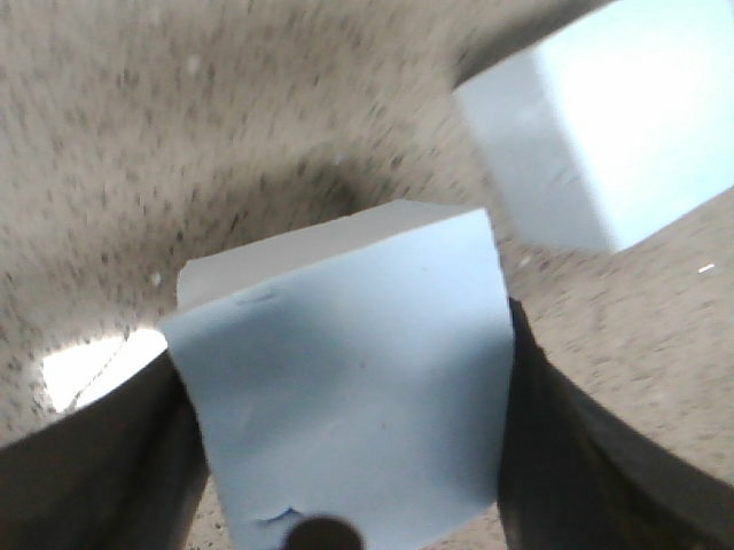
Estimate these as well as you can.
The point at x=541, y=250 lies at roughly 212 mm from the camera.
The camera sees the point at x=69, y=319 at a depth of 180 mm.
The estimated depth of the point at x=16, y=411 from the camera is 179 mm.
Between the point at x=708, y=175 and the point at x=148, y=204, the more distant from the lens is the point at x=148, y=204.
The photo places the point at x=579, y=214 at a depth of 160 mm.
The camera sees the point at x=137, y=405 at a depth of 85 mm.
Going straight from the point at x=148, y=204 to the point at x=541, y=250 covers 140 mm.
